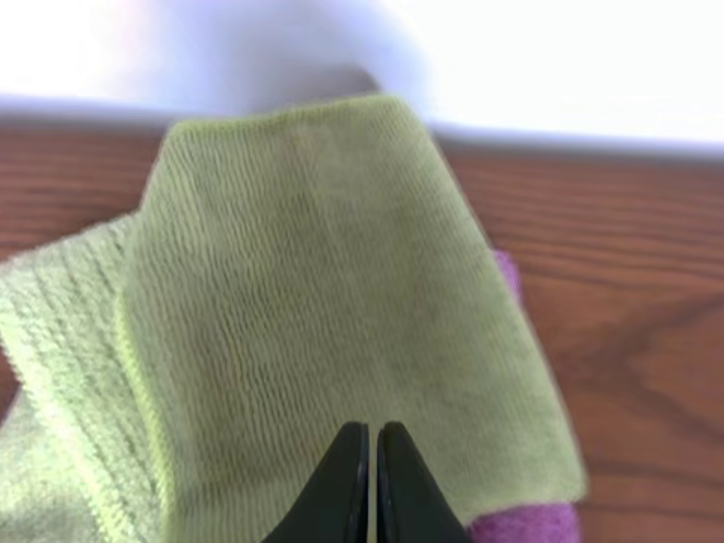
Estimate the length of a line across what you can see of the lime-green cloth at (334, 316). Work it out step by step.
Actual size ≈ 14.9 cm
Endpoints: (4, 347), (514, 300)
Size in pixels = √((514 - 4)² + (347 - 300)²) = 512 px
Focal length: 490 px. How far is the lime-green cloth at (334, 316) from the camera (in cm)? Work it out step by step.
Depth = focal length × actual size / size in pixels = 490 × 14.9 / 512 = 14.3 cm
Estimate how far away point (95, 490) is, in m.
0.130
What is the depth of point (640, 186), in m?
0.240
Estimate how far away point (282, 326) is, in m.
0.146
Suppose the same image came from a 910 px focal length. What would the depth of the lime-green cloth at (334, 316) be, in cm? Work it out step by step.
Depth = focal length × actual size / size in pixels = 910 × 14.9 / 512 = 26.5 cm
